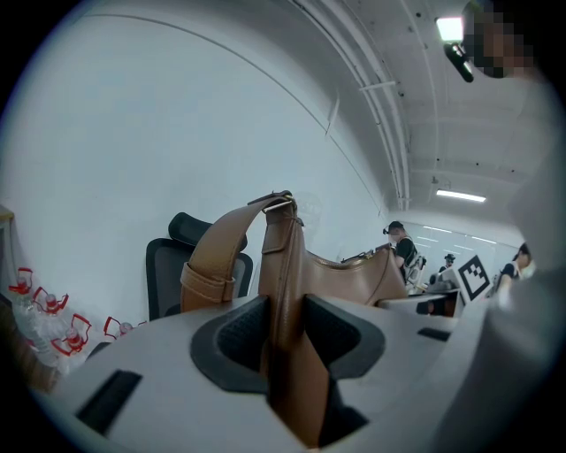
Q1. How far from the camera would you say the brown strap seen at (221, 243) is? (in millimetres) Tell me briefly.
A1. The brown strap seen at (221, 243) is at a depth of 85 millimetres.

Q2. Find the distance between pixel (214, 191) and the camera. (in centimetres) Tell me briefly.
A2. Relative to the camera, pixel (214, 191) sits at a depth of 65.8 centimetres.

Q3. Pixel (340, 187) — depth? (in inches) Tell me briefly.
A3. The depth of pixel (340, 187) is 57.8 inches.

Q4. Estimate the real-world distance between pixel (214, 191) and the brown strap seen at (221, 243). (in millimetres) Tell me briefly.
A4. Between pixel (214, 191) and the brown strap seen at (221, 243), the distance is 696 millimetres.

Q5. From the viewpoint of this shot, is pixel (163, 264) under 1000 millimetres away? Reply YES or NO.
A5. YES

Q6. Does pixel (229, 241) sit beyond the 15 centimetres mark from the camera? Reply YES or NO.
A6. NO

